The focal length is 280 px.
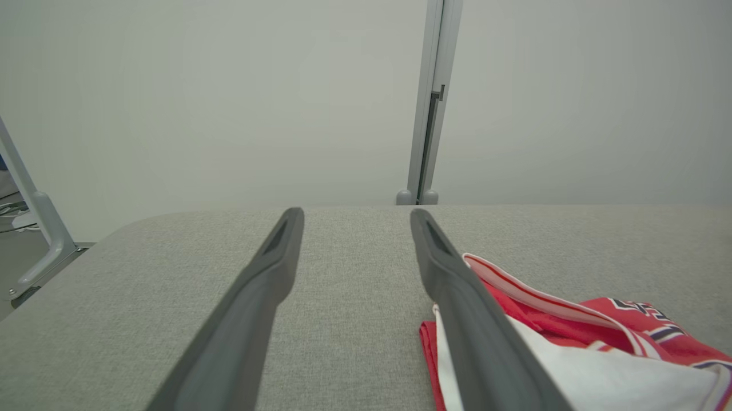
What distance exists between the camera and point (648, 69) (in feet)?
1.981

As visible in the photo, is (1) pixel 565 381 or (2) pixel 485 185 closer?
(1) pixel 565 381

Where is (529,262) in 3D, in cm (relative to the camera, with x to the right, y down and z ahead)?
(17.7, 7.3, 29.9)

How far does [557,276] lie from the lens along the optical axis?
0.278m

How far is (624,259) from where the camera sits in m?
0.305

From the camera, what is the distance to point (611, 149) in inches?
27.47

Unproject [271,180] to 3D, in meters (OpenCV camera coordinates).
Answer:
(-0.242, -0.038, 0.722)

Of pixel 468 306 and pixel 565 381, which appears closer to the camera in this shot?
pixel 468 306

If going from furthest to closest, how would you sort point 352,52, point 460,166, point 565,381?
point 460,166, point 352,52, point 565,381

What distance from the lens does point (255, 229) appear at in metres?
0.365

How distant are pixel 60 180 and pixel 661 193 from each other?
65.80 inches

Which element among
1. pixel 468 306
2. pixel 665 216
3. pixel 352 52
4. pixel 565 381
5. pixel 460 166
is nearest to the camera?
pixel 468 306

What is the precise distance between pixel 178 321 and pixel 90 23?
693 mm

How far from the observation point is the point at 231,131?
660 millimetres

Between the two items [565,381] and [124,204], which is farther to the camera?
[124,204]

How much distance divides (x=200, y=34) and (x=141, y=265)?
49.3 centimetres

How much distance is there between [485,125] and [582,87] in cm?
22.9

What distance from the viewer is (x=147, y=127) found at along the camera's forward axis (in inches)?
25.62

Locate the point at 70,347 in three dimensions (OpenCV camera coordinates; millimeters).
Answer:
(-241, 125, 211)

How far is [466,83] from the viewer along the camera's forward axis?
0.620 metres

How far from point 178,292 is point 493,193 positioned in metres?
0.729

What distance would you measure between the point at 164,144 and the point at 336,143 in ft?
1.381

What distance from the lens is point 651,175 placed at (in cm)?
73.6
